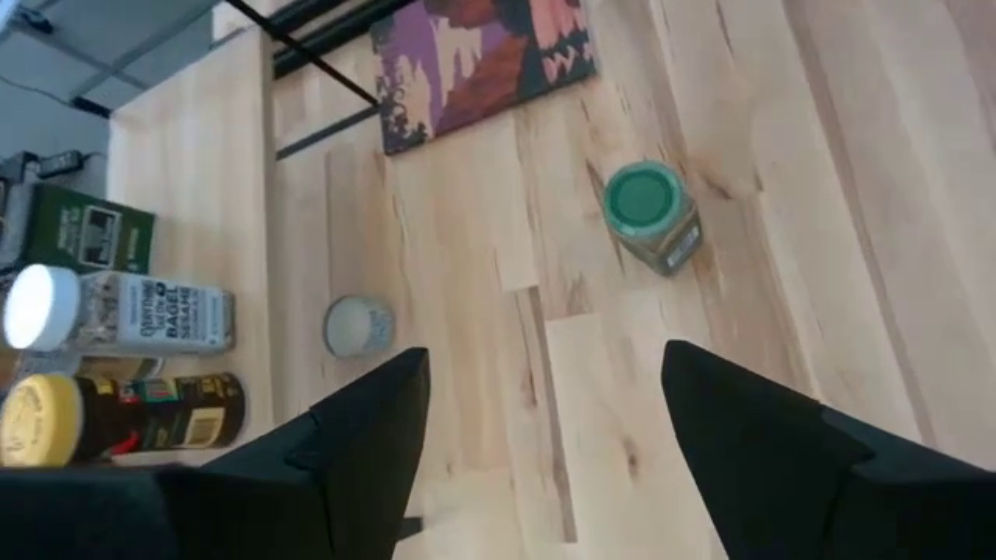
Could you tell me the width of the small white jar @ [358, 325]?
2.6 in

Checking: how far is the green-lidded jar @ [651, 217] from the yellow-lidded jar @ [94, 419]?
11.9 in

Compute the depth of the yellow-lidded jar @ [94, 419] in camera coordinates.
9.7 in

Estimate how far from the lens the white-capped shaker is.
10.8 in

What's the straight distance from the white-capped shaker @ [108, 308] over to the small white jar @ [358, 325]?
7.6 in

